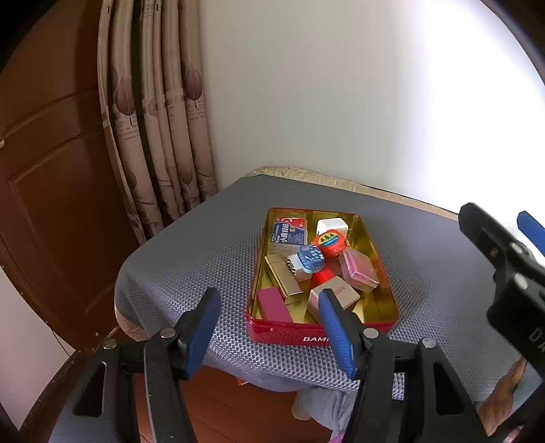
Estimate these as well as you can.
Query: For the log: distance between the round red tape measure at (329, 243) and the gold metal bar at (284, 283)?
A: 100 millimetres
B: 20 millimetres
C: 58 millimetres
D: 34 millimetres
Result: A
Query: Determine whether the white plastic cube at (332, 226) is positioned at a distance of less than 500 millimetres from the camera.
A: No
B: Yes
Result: B
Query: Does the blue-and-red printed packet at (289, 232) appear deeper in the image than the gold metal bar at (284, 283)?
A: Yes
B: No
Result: A
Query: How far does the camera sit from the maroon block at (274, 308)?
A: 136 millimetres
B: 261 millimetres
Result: B
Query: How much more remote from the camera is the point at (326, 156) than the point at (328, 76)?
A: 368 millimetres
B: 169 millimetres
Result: B
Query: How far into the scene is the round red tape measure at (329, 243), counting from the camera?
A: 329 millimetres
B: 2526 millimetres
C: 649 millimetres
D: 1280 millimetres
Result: A
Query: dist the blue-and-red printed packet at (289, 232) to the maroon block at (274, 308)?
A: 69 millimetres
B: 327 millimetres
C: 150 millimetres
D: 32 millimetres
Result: C
